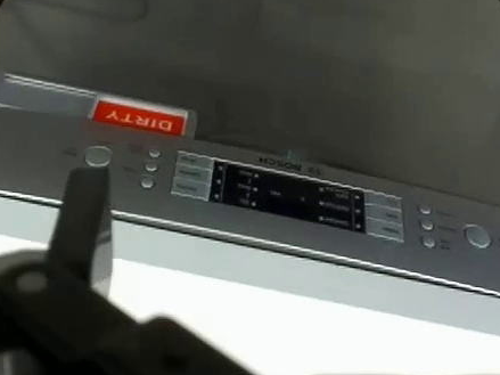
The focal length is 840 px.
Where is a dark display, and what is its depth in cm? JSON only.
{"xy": [310, 201], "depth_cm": 64.0}
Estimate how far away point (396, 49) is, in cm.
90.7
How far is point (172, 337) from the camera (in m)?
0.096
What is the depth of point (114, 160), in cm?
64.2
